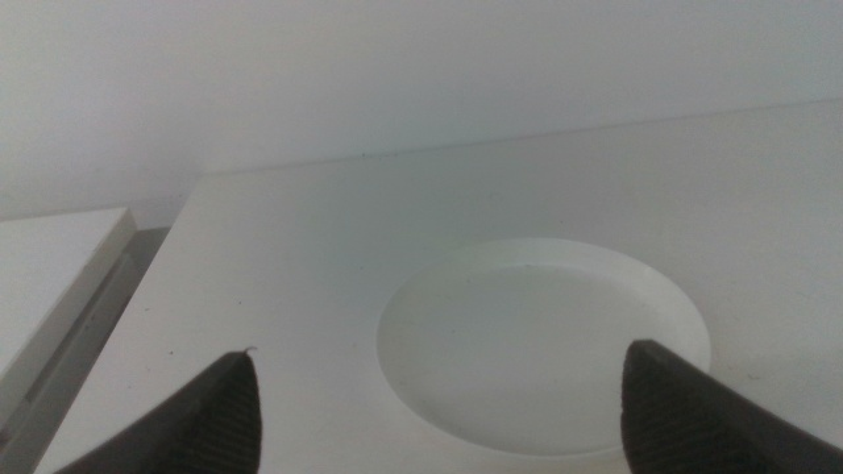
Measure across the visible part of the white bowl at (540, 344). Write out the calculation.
True span ~ 17.9 cm
Edges: (377, 346), (710, 346)
Span in the image = 710 - 377 = 333 px
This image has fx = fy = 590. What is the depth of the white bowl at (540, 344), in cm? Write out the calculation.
Depth = focal length * true span / span in the image = 590 * 17.9 / 333 = 31.7 cm
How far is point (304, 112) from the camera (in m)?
0.59
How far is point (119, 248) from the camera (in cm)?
53.1
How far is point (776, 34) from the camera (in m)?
0.58
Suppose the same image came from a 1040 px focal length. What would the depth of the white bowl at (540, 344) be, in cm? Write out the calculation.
Depth = focal length * true span / span in the image = 1040 * 17.9 / 333 = 55.9 cm
